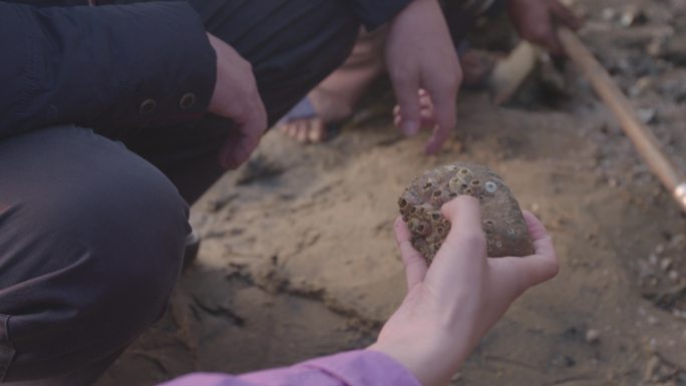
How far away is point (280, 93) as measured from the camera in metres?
2.22

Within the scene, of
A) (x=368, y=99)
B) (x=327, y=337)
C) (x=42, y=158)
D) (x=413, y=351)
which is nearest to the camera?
(x=413, y=351)

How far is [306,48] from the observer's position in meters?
2.17

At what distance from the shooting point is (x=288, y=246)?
102 inches

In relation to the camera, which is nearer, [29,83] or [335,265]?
[29,83]

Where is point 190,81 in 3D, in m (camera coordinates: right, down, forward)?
(-0.32, -0.23, 1.73)

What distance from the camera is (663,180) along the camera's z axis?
260cm

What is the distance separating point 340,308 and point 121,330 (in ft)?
2.80

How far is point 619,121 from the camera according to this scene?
3012 mm

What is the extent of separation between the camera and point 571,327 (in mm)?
2188

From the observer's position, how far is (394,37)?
7.32ft

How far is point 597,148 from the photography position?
308 cm

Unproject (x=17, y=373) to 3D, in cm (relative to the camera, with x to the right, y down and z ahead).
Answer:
(-59, 33, 149)

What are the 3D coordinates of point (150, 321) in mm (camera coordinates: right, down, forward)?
(-375, 251, 1606)

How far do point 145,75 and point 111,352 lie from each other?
55 cm

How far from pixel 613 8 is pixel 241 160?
2.79m

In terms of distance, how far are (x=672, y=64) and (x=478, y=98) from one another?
1038 mm

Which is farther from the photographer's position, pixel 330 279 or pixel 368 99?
pixel 368 99

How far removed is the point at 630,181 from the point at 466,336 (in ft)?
6.02

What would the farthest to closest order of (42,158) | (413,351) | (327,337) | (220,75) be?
(327,337) → (220,75) → (42,158) → (413,351)

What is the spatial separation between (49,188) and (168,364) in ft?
2.54

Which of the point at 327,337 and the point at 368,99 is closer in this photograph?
the point at 327,337

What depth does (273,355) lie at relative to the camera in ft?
6.97
